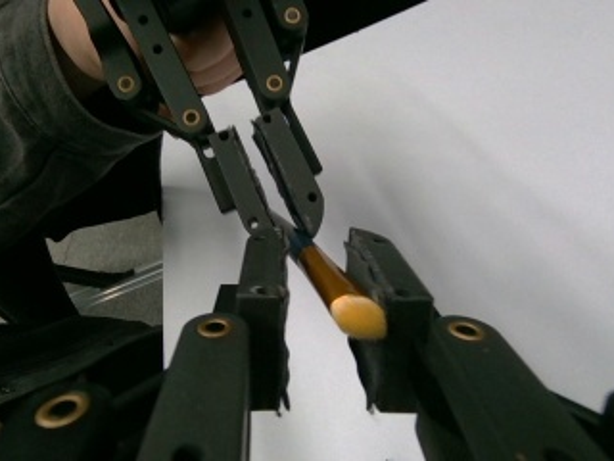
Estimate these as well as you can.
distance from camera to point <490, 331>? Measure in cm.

Somewhere near 7 centimeters.

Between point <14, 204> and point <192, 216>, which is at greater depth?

It's point <192, 216>.

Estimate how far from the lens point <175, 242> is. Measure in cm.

Approximately 32 centimeters.

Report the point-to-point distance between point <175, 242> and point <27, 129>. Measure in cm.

About 13 centimeters apart.

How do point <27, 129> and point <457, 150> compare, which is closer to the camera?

The nearer one is point <27, 129>.

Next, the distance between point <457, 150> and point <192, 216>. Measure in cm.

About 21 centimeters apart.

